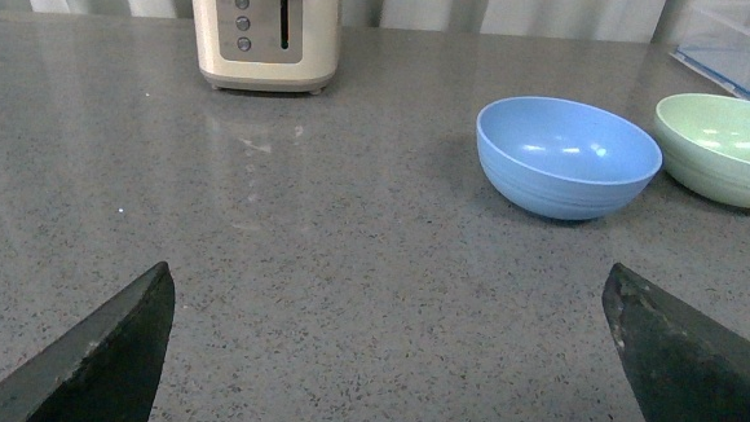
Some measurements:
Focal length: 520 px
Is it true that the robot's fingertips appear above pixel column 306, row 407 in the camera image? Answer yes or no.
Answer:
yes
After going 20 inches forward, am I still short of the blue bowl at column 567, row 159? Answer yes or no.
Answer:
no
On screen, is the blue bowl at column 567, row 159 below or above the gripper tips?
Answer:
above
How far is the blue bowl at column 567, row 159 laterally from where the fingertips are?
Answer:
right by 18.8 centimeters
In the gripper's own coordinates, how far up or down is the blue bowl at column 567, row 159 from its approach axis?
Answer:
down by 13.9 centimeters
